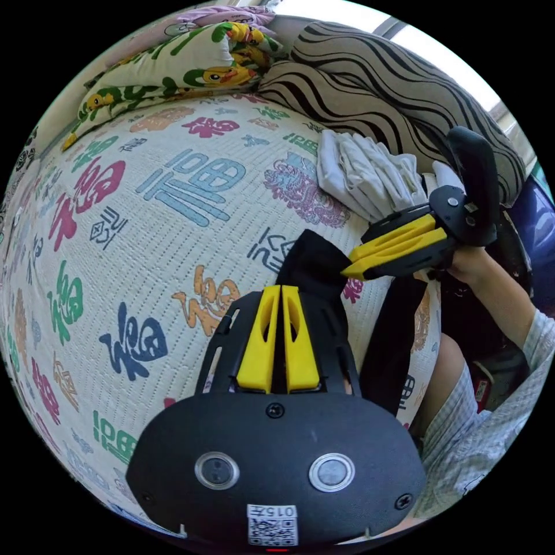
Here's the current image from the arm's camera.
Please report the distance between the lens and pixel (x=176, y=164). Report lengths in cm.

22.1 cm or so.

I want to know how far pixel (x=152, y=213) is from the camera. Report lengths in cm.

About 18.7 cm.

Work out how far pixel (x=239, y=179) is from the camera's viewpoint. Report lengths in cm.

About 24.6 cm.

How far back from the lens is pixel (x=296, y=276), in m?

Roughly 0.204 m.

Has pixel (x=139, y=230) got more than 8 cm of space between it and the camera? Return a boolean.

true

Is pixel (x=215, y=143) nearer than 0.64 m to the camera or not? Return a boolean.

true

